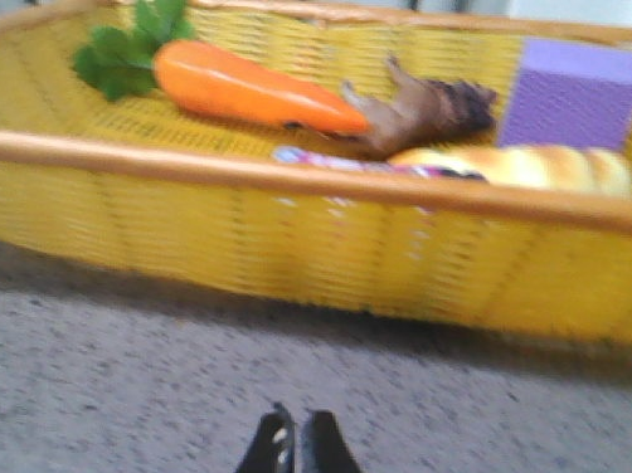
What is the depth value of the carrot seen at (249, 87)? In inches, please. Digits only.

14.2

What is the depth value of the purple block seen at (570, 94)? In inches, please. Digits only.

12.7

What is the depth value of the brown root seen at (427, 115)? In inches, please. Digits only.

14.5

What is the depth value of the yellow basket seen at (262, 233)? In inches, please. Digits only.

7.8

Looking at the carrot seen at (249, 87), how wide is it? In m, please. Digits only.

0.032

